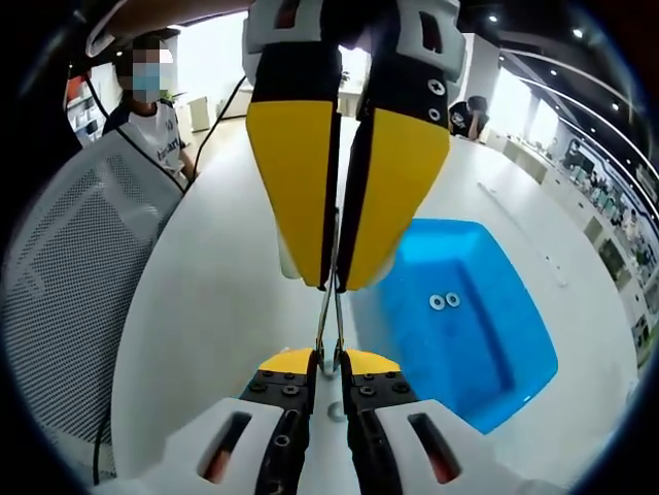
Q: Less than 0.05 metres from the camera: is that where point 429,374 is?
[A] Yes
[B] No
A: B
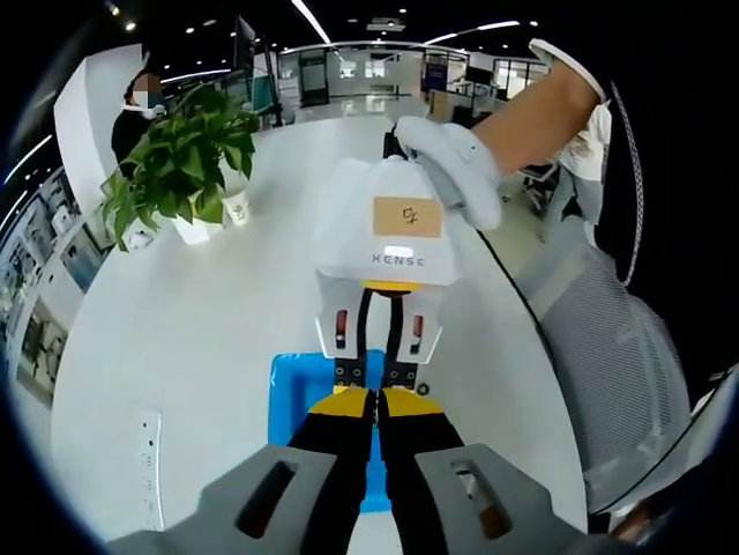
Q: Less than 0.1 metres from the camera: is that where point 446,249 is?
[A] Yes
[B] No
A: A
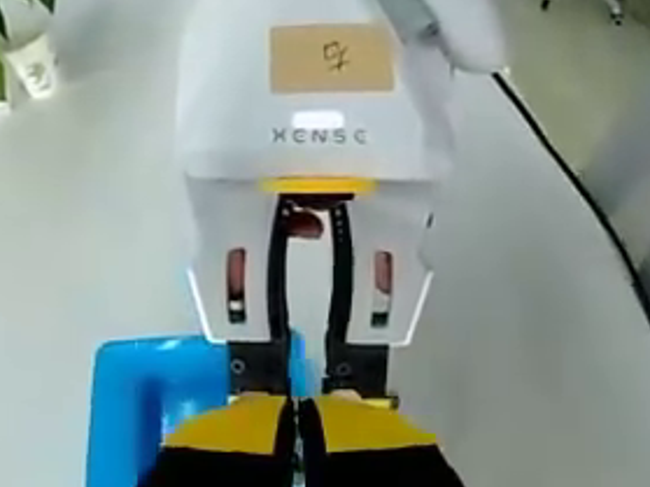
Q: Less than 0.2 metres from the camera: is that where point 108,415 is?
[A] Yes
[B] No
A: B
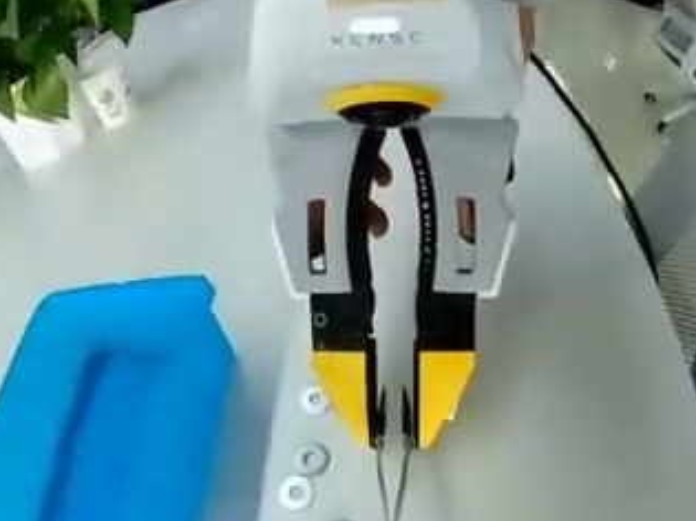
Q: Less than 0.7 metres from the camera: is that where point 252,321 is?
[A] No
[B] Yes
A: B
